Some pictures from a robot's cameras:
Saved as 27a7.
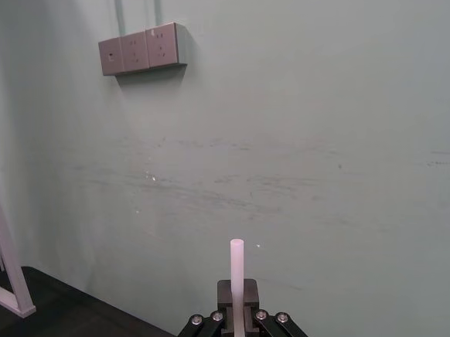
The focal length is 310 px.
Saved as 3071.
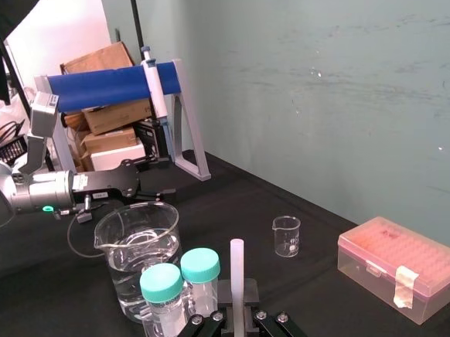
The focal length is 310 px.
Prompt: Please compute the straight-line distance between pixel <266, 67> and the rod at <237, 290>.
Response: 37.0 in

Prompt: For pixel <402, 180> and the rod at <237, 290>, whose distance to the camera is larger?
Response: pixel <402, 180>

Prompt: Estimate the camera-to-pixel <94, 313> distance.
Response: 14.6 in

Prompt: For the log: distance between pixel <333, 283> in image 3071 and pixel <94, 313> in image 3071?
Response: 12.0 in

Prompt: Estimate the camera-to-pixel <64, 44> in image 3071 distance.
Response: 91.0 in

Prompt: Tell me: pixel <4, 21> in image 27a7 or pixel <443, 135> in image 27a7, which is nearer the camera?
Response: pixel <443, 135> in image 27a7

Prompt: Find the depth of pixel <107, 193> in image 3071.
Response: 17.5 in

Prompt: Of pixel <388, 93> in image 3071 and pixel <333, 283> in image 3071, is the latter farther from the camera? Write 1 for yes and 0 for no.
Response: 0

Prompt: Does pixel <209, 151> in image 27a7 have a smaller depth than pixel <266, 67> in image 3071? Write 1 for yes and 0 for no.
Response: 1

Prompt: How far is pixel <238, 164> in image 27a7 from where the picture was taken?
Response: 27.8 in

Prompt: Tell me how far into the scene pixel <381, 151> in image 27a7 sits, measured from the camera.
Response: 21.7 in

